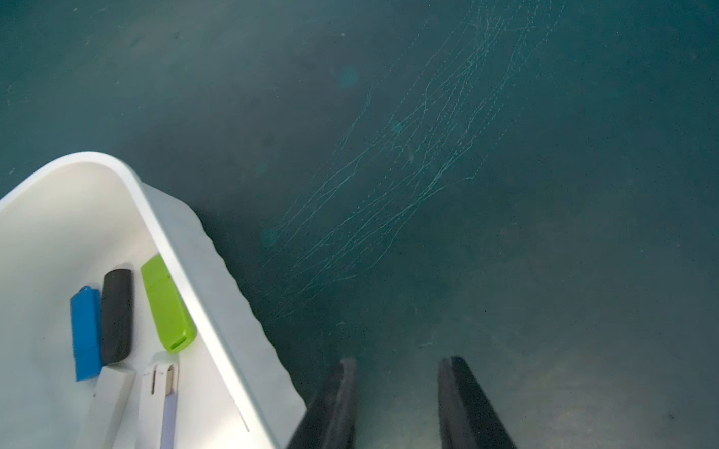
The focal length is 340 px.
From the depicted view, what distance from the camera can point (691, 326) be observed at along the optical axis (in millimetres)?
166

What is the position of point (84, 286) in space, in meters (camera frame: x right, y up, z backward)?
(-0.191, -0.039, -0.261)

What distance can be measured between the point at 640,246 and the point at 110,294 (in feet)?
1.092

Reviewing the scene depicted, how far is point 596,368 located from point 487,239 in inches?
3.23

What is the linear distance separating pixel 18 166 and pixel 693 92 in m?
0.514

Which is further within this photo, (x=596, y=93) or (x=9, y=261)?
(x=9, y=261)

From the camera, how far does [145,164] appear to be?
281 mm

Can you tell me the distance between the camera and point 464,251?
20.4cm

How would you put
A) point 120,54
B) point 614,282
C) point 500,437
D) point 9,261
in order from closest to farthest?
point 500,437
point 614,282
point 9,261
point 120,54

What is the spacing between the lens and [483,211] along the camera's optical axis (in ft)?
0.676

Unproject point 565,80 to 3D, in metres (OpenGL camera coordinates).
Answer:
(0.138, 0.090, -0.210)

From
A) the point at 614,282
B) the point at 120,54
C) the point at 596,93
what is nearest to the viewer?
the point at 614,282

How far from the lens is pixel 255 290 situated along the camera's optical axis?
23.4cm

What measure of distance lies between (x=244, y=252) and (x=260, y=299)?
0.107ft

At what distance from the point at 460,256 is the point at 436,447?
0.095 metres

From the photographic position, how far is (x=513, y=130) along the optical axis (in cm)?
21.2

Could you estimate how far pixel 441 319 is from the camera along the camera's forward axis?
7.86 inches

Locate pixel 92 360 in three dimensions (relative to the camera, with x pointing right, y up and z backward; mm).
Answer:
(-169, -80, -242)

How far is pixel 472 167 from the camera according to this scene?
214 mm

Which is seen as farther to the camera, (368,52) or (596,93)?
(368,52)

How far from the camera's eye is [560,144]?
0.202 metres

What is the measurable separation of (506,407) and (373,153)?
0.160 metres

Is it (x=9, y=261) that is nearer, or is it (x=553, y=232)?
(x=553, y=232)
